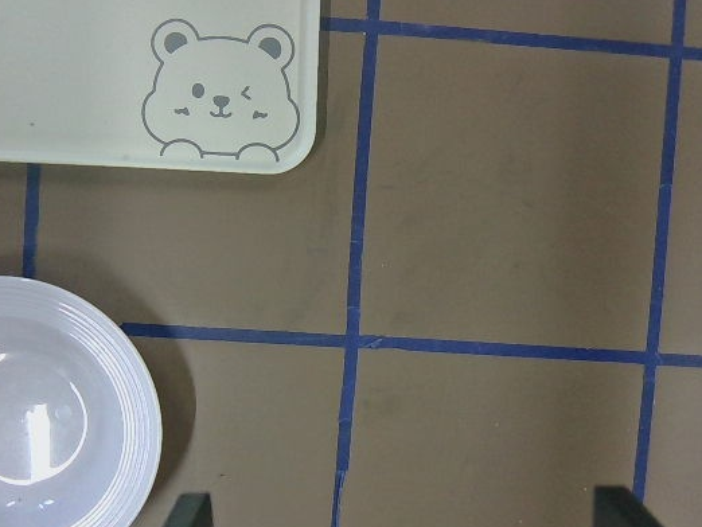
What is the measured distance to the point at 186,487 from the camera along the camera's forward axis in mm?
478

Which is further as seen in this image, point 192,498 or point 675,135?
point 675,135

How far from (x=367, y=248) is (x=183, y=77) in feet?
0.611

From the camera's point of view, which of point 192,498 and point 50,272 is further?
point 50,272

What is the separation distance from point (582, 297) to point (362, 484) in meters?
0.225

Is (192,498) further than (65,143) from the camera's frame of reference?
No

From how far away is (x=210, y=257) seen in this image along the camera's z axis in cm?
47.3

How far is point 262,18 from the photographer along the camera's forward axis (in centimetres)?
46.7

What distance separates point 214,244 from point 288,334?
0.289 ft

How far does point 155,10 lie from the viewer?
0.464 m

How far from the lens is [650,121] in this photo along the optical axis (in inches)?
19.02

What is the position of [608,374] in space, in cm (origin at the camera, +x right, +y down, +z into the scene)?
(20.2, 8.7, 48.8)

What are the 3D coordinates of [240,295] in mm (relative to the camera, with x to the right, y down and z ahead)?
(-84, 24, 475)

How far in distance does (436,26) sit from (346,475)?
35.0 centimetres

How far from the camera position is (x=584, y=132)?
18.96 inches

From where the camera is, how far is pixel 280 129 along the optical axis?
0.470 metres

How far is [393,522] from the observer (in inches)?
19.08

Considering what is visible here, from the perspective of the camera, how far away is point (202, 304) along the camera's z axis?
0.474m

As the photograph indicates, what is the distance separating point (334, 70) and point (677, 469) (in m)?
0.412

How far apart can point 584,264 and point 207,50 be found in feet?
1.075

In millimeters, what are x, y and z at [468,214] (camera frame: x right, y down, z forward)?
(90, -38, 480)
